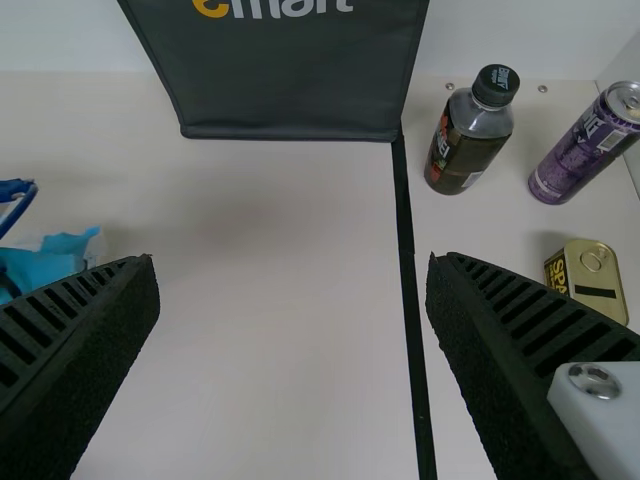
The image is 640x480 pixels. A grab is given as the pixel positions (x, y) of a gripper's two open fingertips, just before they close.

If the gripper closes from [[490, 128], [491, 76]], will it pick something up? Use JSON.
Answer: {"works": true}

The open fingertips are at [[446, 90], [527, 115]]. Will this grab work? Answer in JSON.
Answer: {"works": true}

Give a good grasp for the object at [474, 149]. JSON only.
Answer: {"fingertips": [[444, 97], [530, 116]]}

